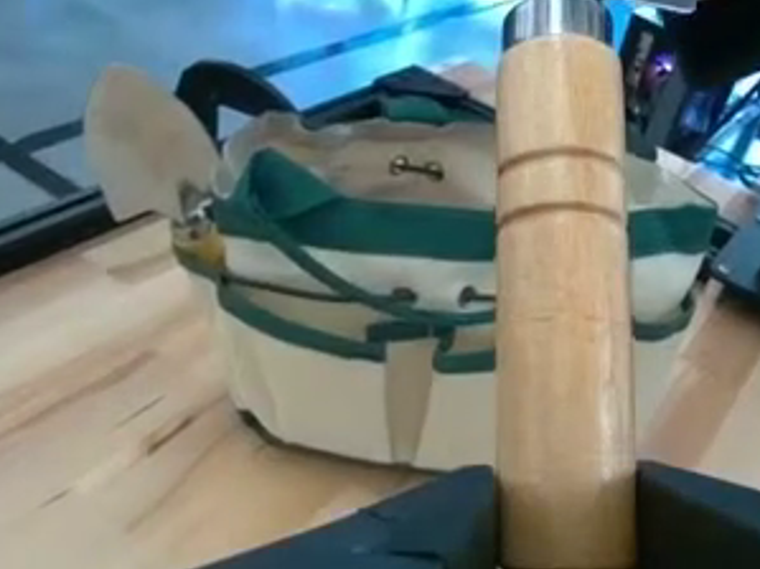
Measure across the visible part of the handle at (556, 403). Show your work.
Physical size: about 1.6 cm
Endpoints: (498, 404), (631, 403)
Size in the image = sqrt((631 - 498)^2 + (404 - 403)^2) = 133 px
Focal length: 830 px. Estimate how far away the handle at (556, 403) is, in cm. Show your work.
Distance from the camera = focal length * physical size / size in the image = 830 * 1.6 / 133 = 10.0 cm
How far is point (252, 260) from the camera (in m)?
0.31
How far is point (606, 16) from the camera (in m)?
0.12
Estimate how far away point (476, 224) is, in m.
0.32
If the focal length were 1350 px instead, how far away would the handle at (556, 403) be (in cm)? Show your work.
Distance from the camera = focal length * physical size / size in the image = 1350 * 1.6 / 133 = 16.2 cm
